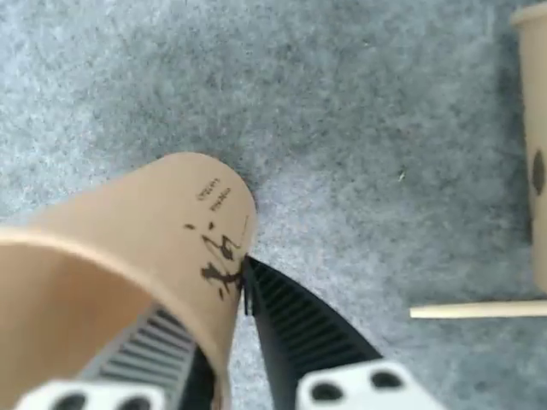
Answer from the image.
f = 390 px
Operator: Of point (497, 115) and point (49, 104), is the latter farther from the camera? (Y/N)
Robot: Y
Operator: How far back from the lens is point (399, 40) in cm? Round it. Write numbers in words.
Robot: fourteen centimetres
Operator: Is point (222, 20) nearer than 26 centimetres to the camera or not? (Y/N)
Robot: Y
Operator: How far away does point (455, 286) sit from the point where this was shot in cm? Round it. Write numbers in words.
Robot: fifteen centimetres
